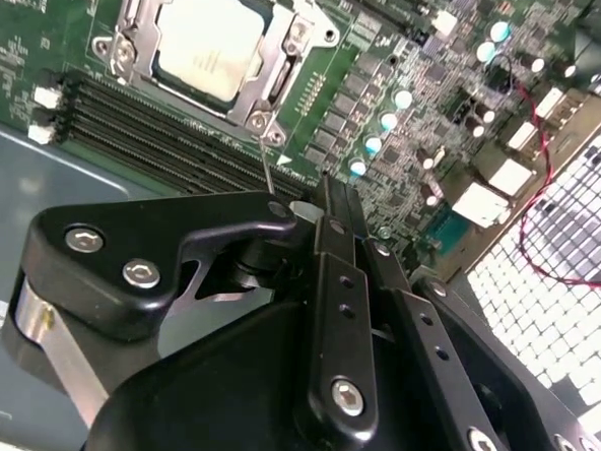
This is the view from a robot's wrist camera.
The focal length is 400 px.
1. How far does the spot at pixel 144,328 lie from the point of view of this shot, in cm? Format: JSON
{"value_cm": 7.1}
2. How far does the spot at pixel 332,396 lie from the point of view of this shot, in cm? Format: JSON
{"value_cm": 6.1}
3. How far does the spot at pixel 140,169 lie from the point of view of this shot, in cm? Format: JSON
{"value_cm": 22.3}
4. How far does the spot at pixel 560,136 lie from the point of view of this shot, in cm? Format: JSON
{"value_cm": 18.4}
5. How far does the spot at pixel 90,90 lie from the point of view of this shot, in cm? Format: JSON
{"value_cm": 20.0}
6. How far does the spot at pixel 305,173 lie from the point of view of this shot, in cm? Format: JSON
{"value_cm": 22.1}
7. If I'm looking through this camera, how far away is the spot at pixel 261,409, in cm? Format: JSON
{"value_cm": 6.2}
8. how far the spot at pixel 140,169 from the spot at pixel 90,90
Report lengths in cm. Format: JSON
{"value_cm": 4.5}
